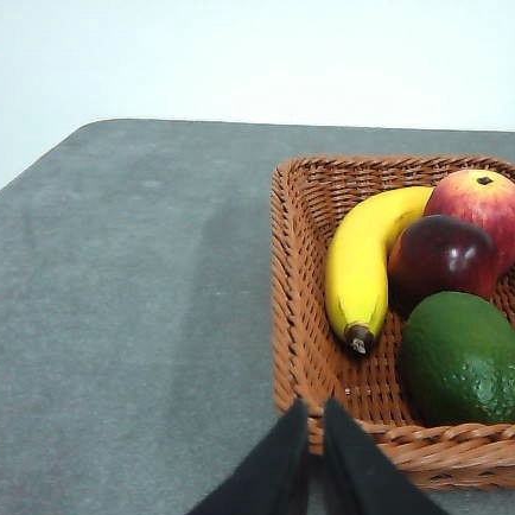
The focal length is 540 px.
If objects are stored in an array ordered by image column, with index 0 at the left, which gets the last index: the banana seen at column 360, row 262 or the dark red fruit seen at column 444, row 255?
[1] the banana
[2] the dark red fruit
Answer:
2
Always grabbing the rightmost remaining item in view, which of the dark red fruit seen at column 444, row 255 or the banana seen at column 360, row 262 gets picked second?
[1] the banana
[2] the dark red fruit
Answer:
1
